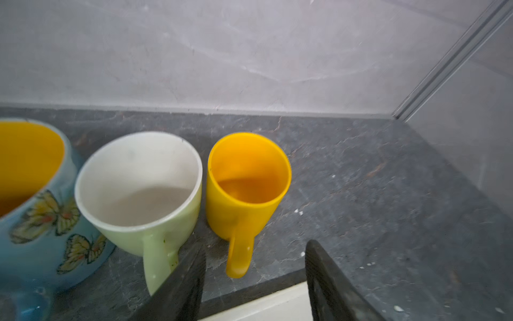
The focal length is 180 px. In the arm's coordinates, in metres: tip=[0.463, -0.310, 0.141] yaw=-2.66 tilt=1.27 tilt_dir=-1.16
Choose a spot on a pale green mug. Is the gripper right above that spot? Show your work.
Pale green mug: pixel (139, 180)
Spot straight below the gripper: (226, 300)
Gap right in the picture: about -0.102 m
Gap up in the picture: about 0.077 m
Picture right, in the arm's axes = (cos(yaw), sin(yaw)) = (cos(-2.66), sin(-2.66)) = (-0.886, -0.463)
Picture up, in the arm's axes = (-sin(yaw), cos(yaw)) = (0.463, -0.886)
Move = gap right * picture right + gap up * picture up = -0.102 * (-0.886, -0.463) + 0.077 * (0.463, -0.886) = (0.126, -0.021) m
Goal = tip + move = (0.463, -0.310) + (0.126, -0.021) = (0.589, -0.331) m
Length of the move = sqrt(0.126^2 + (-0.021)^2) = 0.128 m
Lined up (within 0.02 m)? 0.128 >= 0.02, so no
